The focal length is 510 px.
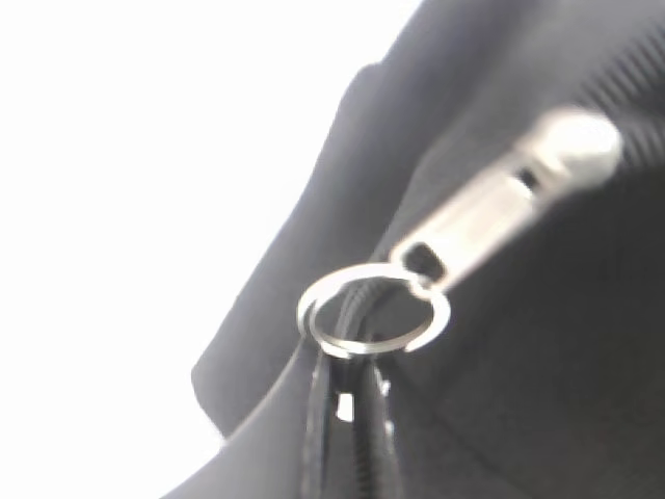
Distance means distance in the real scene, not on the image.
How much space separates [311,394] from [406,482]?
0.027 meters

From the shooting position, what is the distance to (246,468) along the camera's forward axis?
0.222 ft

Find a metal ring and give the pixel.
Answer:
[373, 313]

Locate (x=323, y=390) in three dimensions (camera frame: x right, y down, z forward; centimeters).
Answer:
(-0.2, 2.7, 9.0)

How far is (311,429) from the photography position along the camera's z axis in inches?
3.08

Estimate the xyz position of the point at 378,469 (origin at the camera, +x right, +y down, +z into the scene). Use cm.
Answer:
(0.6, 3.1, 6.8)

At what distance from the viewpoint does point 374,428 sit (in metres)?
0.079

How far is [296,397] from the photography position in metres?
0.088

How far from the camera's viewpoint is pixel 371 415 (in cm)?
8.3

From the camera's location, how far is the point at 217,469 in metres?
0.068

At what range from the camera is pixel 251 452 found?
0.236ft

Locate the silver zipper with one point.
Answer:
(499, 199)

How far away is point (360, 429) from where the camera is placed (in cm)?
8.2
